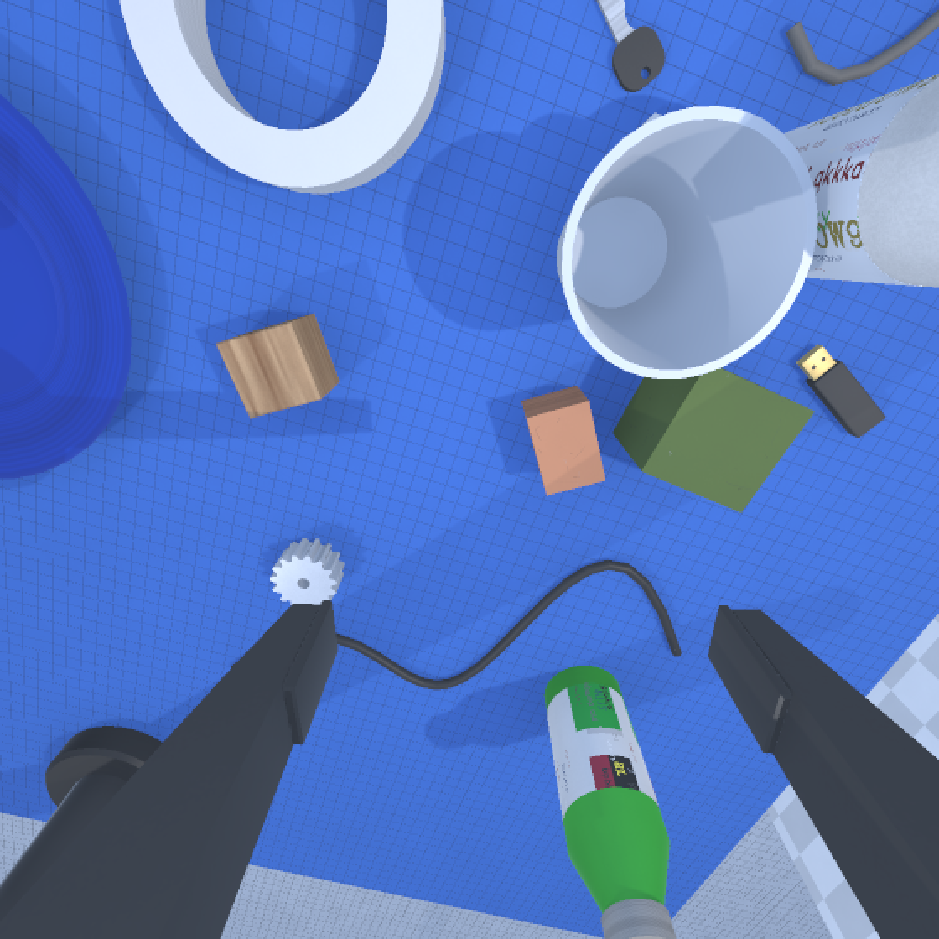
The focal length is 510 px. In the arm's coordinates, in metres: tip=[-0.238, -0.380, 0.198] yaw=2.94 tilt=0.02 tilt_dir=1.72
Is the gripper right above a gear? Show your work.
Gear: pixel (307, 572)
Spot straight below the gripper: (496, 412)
Offset right in the picture ≈ -0.104 m
Offset up in the picture ≈ -0.088 m
Picture right, in the arm's axes = (cos(yaw), sin(yaw)) = (cos(2.94), sin(2.94)) = (-0.980, 0.200)
Picture up, in the arm's axes = (-sin(yaw), cos(yaw)) = (-0.200, -0.980)
Move = offset right · picture right + offset up · picture up = -0.104 · (-0.980, 0.200) + (-0.088) · (-0.200, -0.980) = (0.120, 0.065) m
Target = tip + move = (-0.238, -0.380) + (0.120, 0.065) = (-0.118, -0.315) m
Distance to move = √(0.120² + 0.065²) = 0.136 m
Lined up (within 0.02 m)? 0.136 ≥ 0.02, so no
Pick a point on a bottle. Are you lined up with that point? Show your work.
Bottle: pixel (877, 188)
Spot straight below the gripper: (496, 412)
Offset right in the picture ≈ 0.093 m
Offset up in the picture ≈ 0.091 m
Picture right, in the arm's axes = (cos(yaw), sin(yaw)) = (cos(2.94), sin(2.94)) = (-0.980, 0.200)
Picture up, in the arm's axes = (-sin(yaw), cos(yaw)) = (-0.200, -0.980)
Move = offset right · picture right + offset up · picture up = 0.093 · (-0.980, 0.200) + 0.091 · (-0.200, -0.980) = (-0.109, -0.071) m
Target = tip + move = (-0.238, -0.380) + (-0.109, -0.071) = (-0.347, -0.451) m
Distance to move = √((-0.109)² + (-0.071)²) = 0.130 m
Lined up (within 0.02 m)? 0.130 ≥ 0.02, so no
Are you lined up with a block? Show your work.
Block: pixel (564, 440)
Spot straight below the gripper: (496, 412)
Offset right in the picture ≈ 0.030 m
Offset up in the picture ≈ -0.004 m
Picture right, in the arm's axes = (cos(yaw), sin(yaw)) = (cos(2.94), sin(2.94)) = (-0.980, 0.200)
Picture up, in the arm's axes = (-sin(yaw), cos(yaw)) = (-0.200, -0.980)
Move = offset right · picture right + offset up · picture up = 0.030 · (-0.980, 0.200) + (-0.004) · (-0.200, -0.980) = (-0.029, 0.010) m
Target = tip + move = (-0.238, -0.380) + (-0.029, 0.010) = (-0.267, -0.370) m
Distance to move = √((-0.029)² + 0.010²) = 0.031 m
Lined up (within 0.02 m)? 0.031 ≥ 0.02, so no
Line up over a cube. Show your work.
Cube: pixel (710, 433)
Spot straight below the gripper: (496, 412)
Offset right in the picture ≈ 0.087 m
Offset up in the picture ≈ 0.007 m (measured parallel to the ground, though from here the point appears below the landing spot)
Picture right, in the arm's axes = (cos(yaw), sin(yaw)) = (cos(2.94), sin(2.94)) = (-0.980, 0.200)
Picture up, in the arm's axes = (-sin(yaw), cos(yaw)) = (-0.200, -0.980)
Move = offset right · picture right + offset up · picture up = 0.087 · (-0.980, 0.200) + 0.007 · (-0.200, -0.980) = (-0.087, 0.011) m
Target = tip + move = (-0.238, -0.380) + (-0.087, 0.011) = (-0.325, -0.369) m
Distance to move = √((-0.087)² + 0.011²) = 0.088 m
Already lined up (within 0.02 m)? 0.088 ≥ 0.02, so no
